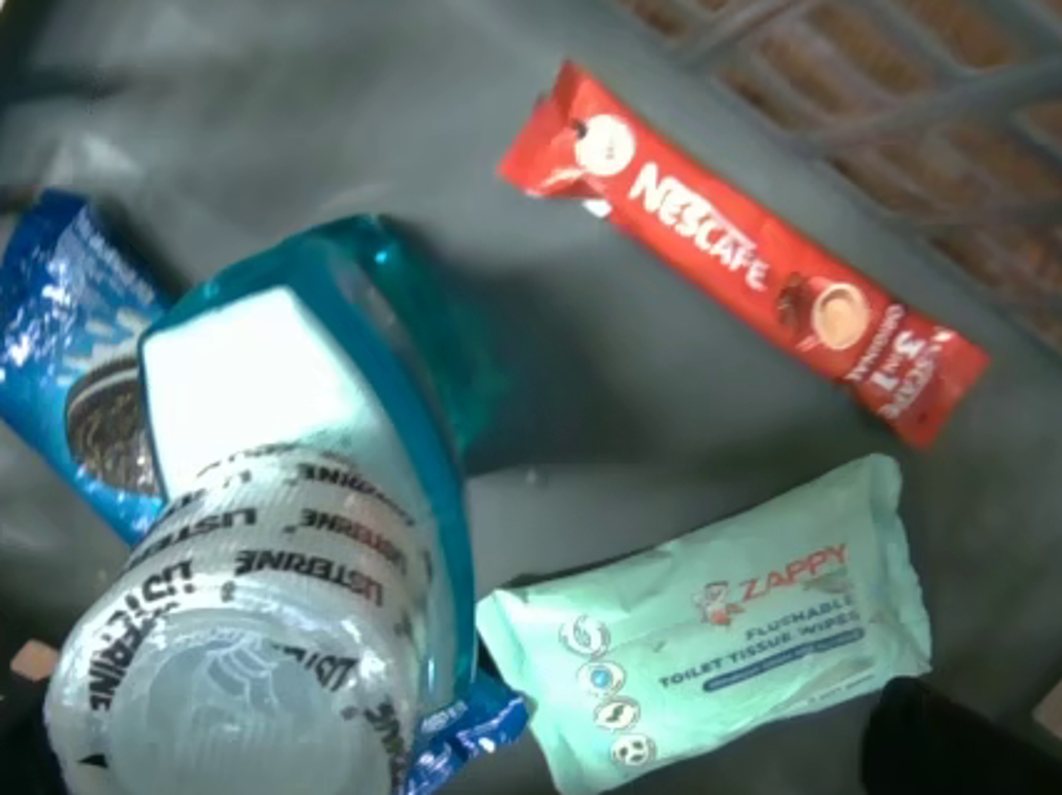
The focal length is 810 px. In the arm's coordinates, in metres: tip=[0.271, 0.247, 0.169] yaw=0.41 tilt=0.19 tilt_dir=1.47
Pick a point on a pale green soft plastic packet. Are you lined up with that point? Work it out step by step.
Pale green soft plastic packet: at (756, 621)
Where the gripper would land: (425, 404)
Error right in the image ≈ 0.095 m
Error up in the image ≈ -0.059 m
Image right, in the arm's axes = (cos(yaw), sin(yaw)) = (cos(0.41), sin(0.41)) = (0.917, 0.399)
Image up, in the arm's axes = (-sin(yaw), cos(yaw)) = (-0.399, 0.917)
Move = error right × image right + error up × image up = 0.095 × (0.917, 0.399) + (-0.059) × (-0.399, 0.917) = (0.111, -0.016) m
Target = tip + move = (0.271, 0.247) + (0.111, -0.016) = (0.382, 0.231) m
Length of the move = √(0.111² + (-0.016)²) = 0.112 m
Lined up (within 0.02 m)? 0.112 ≥ 0.02, so no
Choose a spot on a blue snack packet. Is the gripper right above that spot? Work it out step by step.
Blue snack packet: at (36, 330)
Where the gripper would land: (425, 404)
Error right in the image ≈ -0.102 m
Error up in the image ≈ 0.025 m
Image right, in the arm's axes = (cos(yaw), sin(yaw)) = (cos(0.41), sin(0.41)) = (0.917, 0.399)
Image up, in the arm's axes = (-sin(yaw), cos(yaw)) = (-0.399, 0.917)
Move = error right × image right + error up × image up = -0.102 × (0.917, 0.399) + 0.025 × (-0.399, 0.917) = (-0.104, -0.018) m
Target = tip + move = (0.271, 0.247) + (-0.104, -0.018) = (0.167, 0.229) m
Length of the move = √((-0.104)² + (-0.018)²) = 0.106 m
Lined up (within 0.02 m)? 0.106 ≥ 0.02, so no
